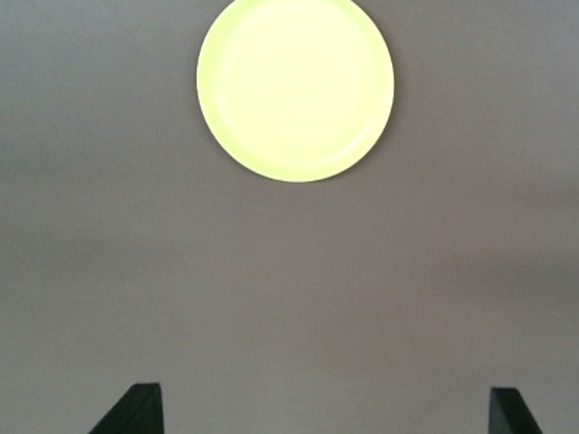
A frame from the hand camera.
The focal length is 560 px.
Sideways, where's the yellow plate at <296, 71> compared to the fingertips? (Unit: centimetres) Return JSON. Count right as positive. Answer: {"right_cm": -5.4}
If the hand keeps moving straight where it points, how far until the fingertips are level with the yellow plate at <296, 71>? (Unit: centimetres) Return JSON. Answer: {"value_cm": 38.7}
